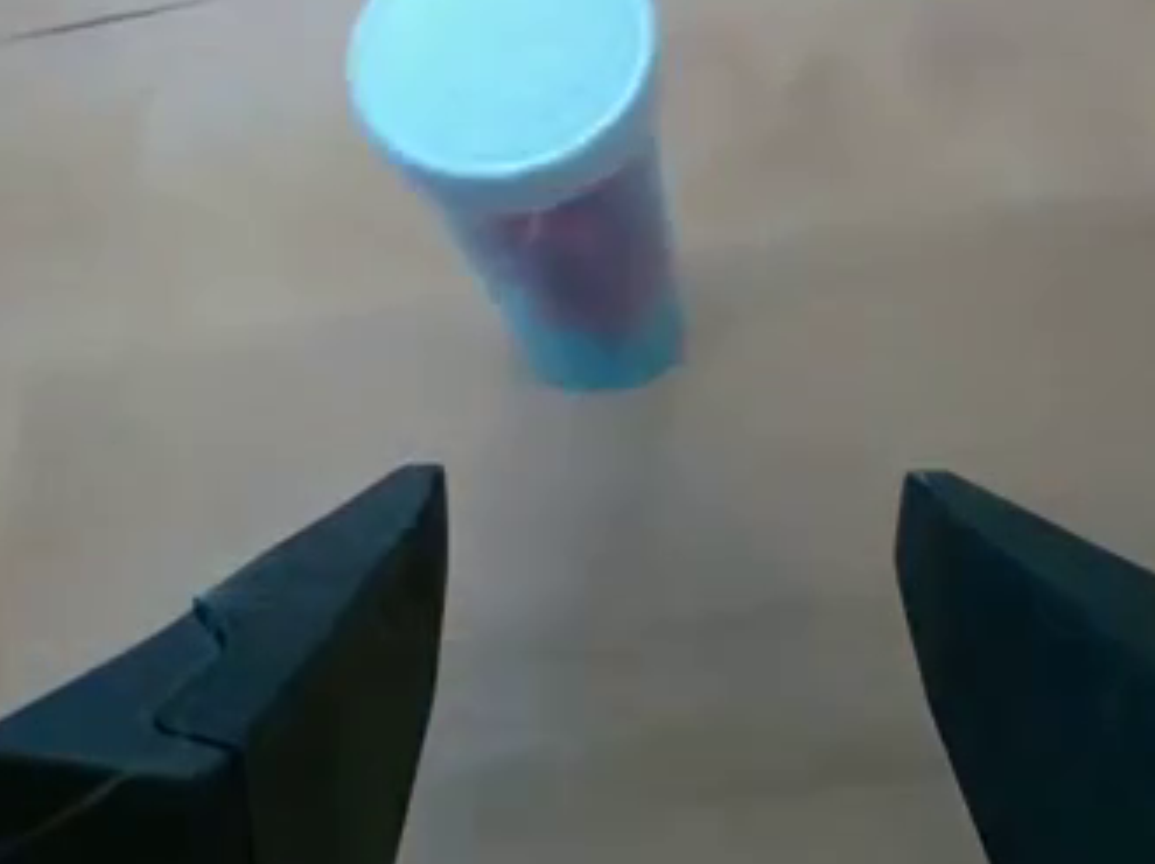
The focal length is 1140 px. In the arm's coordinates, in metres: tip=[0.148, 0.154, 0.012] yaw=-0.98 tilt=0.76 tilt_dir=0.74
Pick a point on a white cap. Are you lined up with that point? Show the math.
White cap: at (502, 36)
Spot straight below the gripper: (710, 580)
Gap right in the image ≈ -0.013 m
Gap up in the image ≈ 0.031 m
Image right, in the arm's axes = (cos(yaw), sin(yaw)) = (cos(-0.98), sin(-0.98)) = (0.557, -0.830)
Image up, in the arm's axes = (-sin(yaw), cos(yaw)) = (0.830, 0.557)
Move = gap right × image right + gap up × image up = -0.013 × (0.557, -0.830) + 0.031 × (0.830, 0.557) = (0.018, 0.028) m
Goal = tip + move = (0.148, 0.154) + (0.018, 0.028) = (0.166, 0.182) m
Distance to move = √(0.018² + 0.028²) = 0.033 m
Lined up (within 0.02 m)? 0.033 ≥ 0.02, so no
